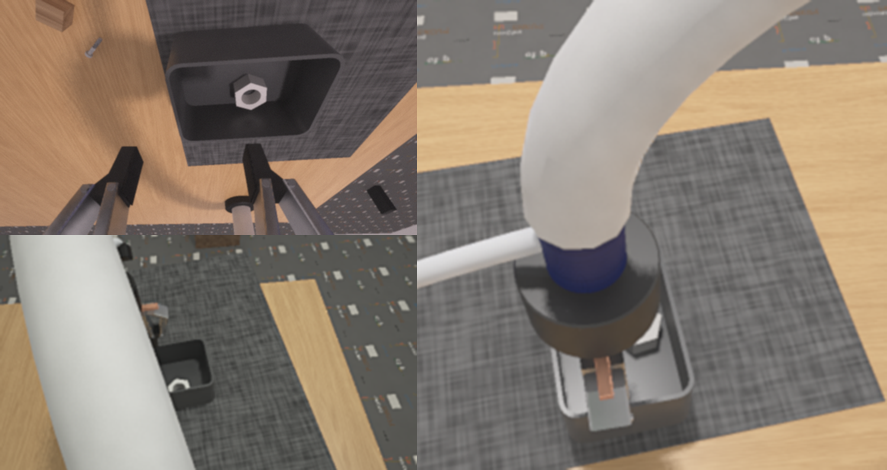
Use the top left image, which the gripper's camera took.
What's the extra depth of the bin near (x=282, y=80) beyond the cube near (x=54, y=14)?
(A) 0.7 in
(B) 3.1 in
(C) 1.5 in
Answer: B
Is point (x=217, y=145) more distant from the camera than 9 in?
(A) No
(B) Yes
Answer: B
Depth comparison between the nut near (x=253, y=97) and the bolt near (x=93, y=48): which is farther?
(A) the nut
(B) the bolt
Answer: A
Quick one: depth of point (x=218, y=191)?
(A) 10.6 in
(B) 19.8 in
Answer: B
